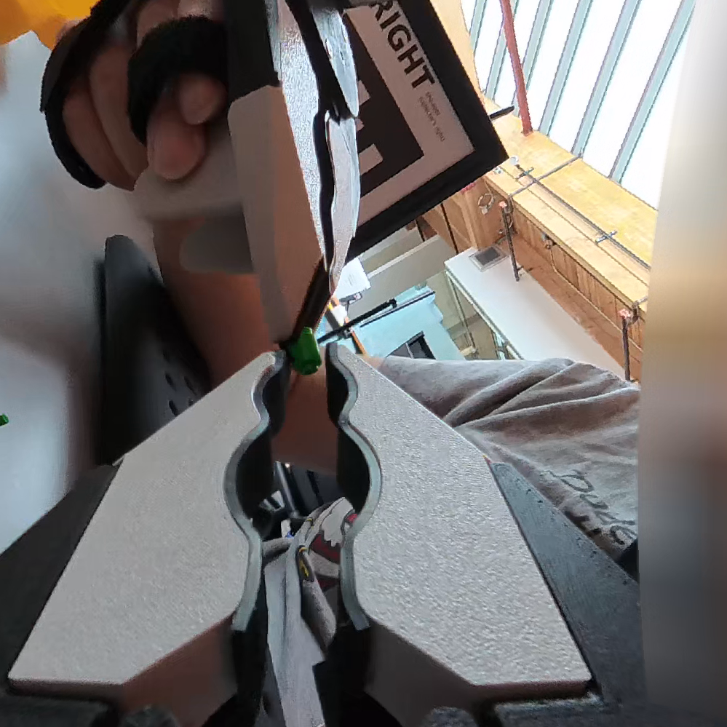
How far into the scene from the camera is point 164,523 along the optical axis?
0.08 meters

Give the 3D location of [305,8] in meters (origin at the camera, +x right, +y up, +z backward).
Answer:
(-0.019, 0.108, -0.189)

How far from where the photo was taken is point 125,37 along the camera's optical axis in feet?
0.65

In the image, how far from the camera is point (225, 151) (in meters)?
0.17

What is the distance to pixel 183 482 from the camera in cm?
8.8

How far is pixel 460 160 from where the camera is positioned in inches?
24.67

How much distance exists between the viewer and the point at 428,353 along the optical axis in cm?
204.0

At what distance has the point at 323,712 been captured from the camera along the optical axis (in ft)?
0.90

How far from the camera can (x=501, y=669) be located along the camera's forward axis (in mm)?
64

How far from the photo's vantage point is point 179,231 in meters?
0.34
